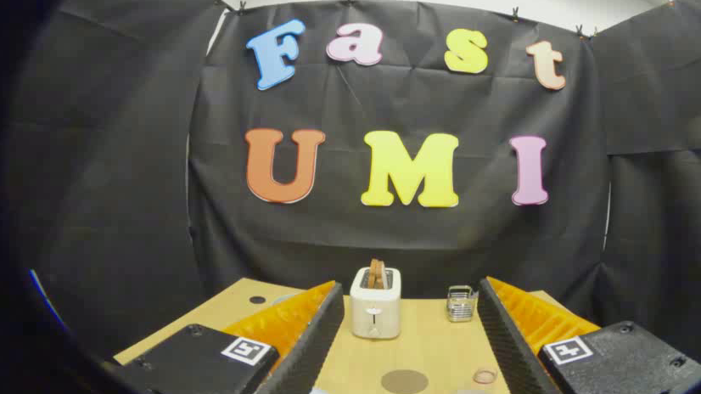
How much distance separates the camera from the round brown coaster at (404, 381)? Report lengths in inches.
roughly 18.4 in
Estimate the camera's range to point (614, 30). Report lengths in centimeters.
roughly 57.0 cm
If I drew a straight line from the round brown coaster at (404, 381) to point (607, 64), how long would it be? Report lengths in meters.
roughly 1.558 m
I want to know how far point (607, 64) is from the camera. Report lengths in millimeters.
roughly 694 mm
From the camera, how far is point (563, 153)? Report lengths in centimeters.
roughly 85.7 cm
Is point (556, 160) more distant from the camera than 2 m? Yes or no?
no
